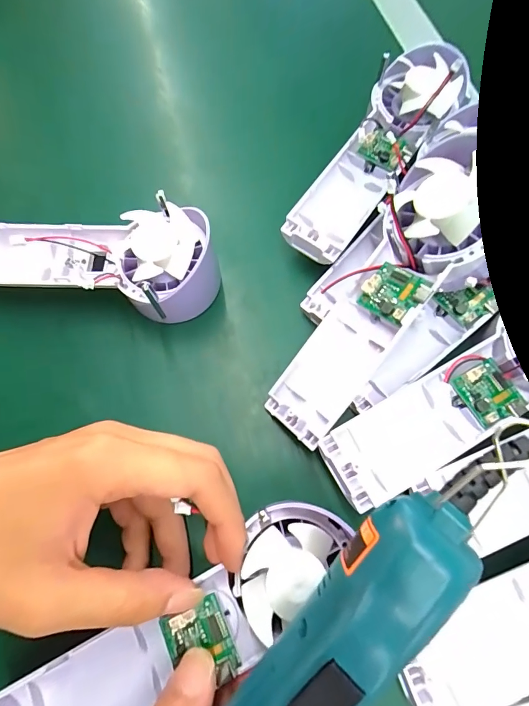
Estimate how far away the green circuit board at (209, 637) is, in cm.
16.6
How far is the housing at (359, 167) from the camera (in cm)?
26.3
